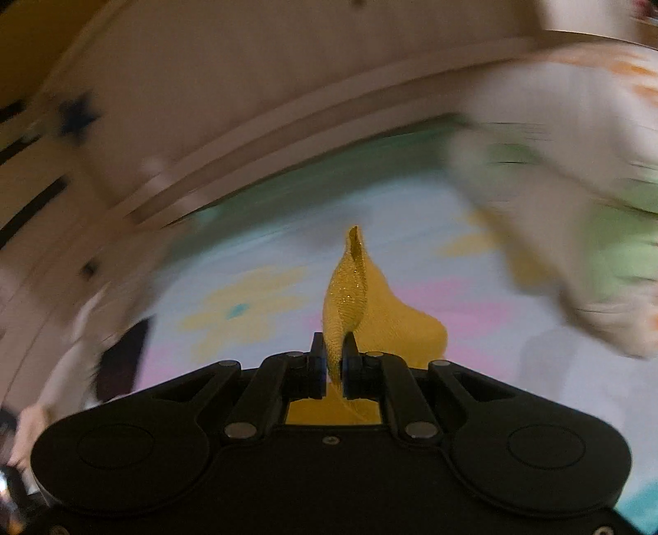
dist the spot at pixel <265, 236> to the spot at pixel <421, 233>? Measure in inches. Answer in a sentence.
My estimate is 17.4 inches.
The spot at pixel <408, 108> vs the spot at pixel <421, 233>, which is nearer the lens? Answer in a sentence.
The spot at pixel <421, 233> is nearer the lens.
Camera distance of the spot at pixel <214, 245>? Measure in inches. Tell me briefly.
Around 36.7 inches.
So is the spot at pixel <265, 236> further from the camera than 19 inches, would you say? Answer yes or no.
yes
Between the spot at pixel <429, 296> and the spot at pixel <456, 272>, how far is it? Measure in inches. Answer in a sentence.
I'd say 2.4 inches.
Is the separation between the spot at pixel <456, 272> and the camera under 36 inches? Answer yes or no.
yes
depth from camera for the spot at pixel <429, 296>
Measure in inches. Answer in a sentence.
I'd say 17.7 inches.
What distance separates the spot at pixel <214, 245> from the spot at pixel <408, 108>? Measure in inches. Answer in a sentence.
It's about 29.8 inches.
